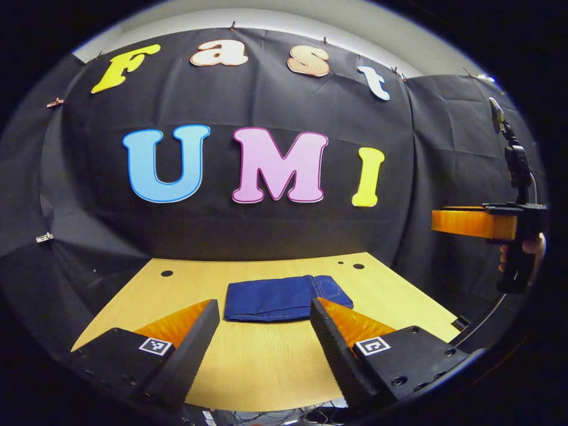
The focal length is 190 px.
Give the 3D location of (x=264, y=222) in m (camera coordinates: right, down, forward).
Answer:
(-0.078, 0.043, 0.768)

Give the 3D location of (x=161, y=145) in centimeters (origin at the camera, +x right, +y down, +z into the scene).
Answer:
(-44.6, -29.0, 55.6)

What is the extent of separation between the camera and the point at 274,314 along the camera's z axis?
470 millimetres

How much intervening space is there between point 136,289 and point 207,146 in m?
0.670

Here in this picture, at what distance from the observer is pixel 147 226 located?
25.34 inches

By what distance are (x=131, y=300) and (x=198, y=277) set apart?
0.300 m

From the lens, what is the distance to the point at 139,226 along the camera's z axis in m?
0.631

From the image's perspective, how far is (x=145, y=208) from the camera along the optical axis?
614 mm

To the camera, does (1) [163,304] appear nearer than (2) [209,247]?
Yes

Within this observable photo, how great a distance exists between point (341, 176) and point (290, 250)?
1.447 ft

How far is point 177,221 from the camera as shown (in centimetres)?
67.3

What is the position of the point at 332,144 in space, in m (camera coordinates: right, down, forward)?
(0.206, -0.325, 0.726)

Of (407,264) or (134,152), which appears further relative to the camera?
(407,264)

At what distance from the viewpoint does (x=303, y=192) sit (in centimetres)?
75.6

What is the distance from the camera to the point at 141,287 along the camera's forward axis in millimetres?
506

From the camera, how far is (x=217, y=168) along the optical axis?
64.7cm

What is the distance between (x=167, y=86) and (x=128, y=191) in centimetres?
51.3

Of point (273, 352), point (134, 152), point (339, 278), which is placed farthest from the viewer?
point (339, 278)

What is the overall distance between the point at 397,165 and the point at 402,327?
84.5cm

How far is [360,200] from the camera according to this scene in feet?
2.779

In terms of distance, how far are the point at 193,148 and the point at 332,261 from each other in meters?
0.841

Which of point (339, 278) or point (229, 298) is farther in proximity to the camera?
point (339, 278)

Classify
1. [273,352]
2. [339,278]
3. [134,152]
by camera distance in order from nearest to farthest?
[273,352] < [134,152] < [339,278]
